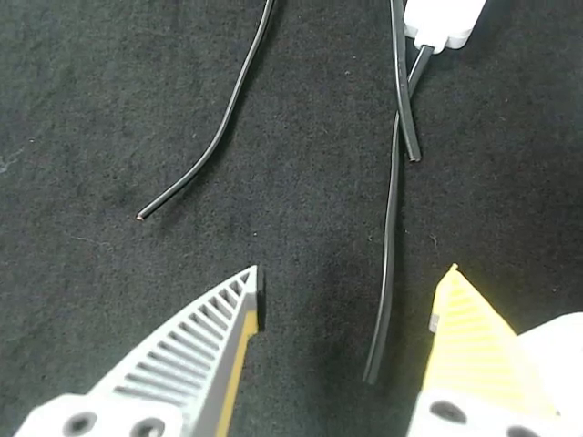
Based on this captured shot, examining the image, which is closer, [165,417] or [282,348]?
[165,417]

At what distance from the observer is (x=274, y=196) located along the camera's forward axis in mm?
169

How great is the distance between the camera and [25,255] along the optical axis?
175 millimetres

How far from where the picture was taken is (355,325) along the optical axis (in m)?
0.153

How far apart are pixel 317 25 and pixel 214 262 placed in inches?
4.59

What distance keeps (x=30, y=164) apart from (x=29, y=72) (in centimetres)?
4.9

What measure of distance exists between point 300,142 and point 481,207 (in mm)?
76

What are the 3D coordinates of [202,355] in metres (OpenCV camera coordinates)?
(-0.018, 0.032, 0.094)

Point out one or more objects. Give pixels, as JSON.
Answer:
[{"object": "loose cord", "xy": [390, 254]}]

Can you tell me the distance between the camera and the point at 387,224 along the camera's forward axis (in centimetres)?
16.1

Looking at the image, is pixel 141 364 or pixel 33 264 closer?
pixel 141 364

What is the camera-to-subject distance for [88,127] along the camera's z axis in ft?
0.620

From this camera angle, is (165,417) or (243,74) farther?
(243,74)

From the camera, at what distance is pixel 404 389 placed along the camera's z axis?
0.476ft

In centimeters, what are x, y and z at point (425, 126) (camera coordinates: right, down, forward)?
(5.9, -3.6, 17.0)

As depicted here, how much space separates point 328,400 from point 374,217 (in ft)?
0.227

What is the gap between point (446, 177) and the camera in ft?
0.537

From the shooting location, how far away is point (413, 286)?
15.4cm
